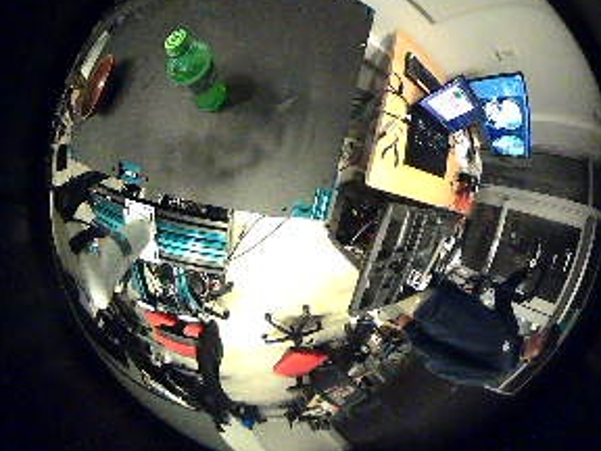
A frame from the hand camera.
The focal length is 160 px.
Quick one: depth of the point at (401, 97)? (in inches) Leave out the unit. 14.9
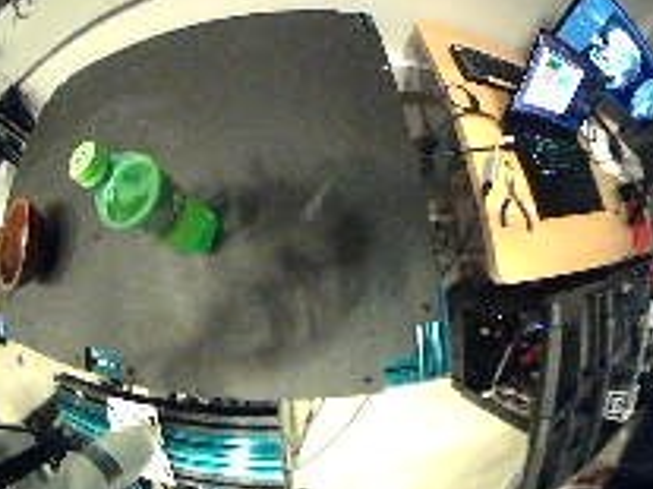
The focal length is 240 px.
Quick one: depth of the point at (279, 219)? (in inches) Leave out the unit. 13.8
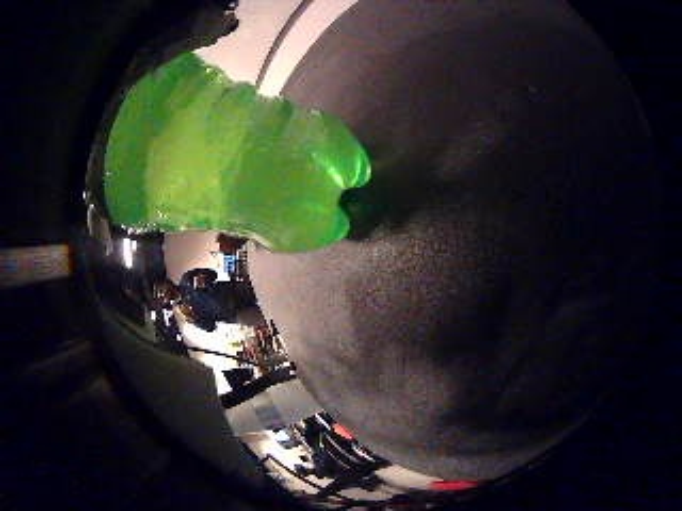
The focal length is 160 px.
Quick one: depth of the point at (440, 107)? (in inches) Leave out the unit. 2.4
